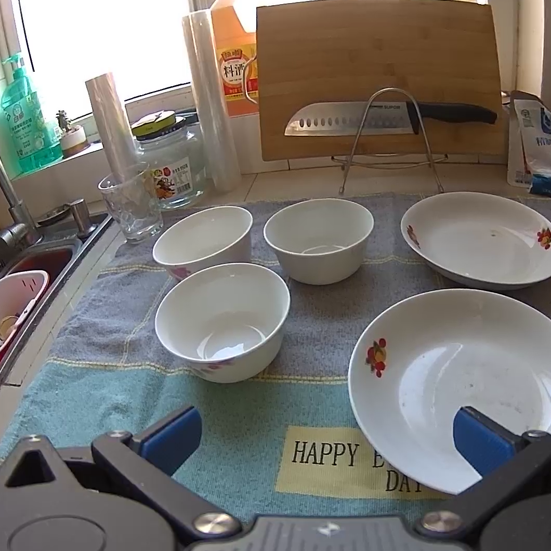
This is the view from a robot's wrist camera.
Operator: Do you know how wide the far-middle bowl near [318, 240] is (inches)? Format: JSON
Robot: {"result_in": 4.1}
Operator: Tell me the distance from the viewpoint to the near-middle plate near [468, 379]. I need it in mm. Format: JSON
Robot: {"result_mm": 284}
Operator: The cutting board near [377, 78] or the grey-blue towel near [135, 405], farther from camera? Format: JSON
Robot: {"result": "cutting board"}
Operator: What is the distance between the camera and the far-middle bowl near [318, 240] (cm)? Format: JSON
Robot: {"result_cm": 42.1}
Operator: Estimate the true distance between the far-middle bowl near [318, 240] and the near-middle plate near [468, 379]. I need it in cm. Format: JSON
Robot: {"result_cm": 22.4}
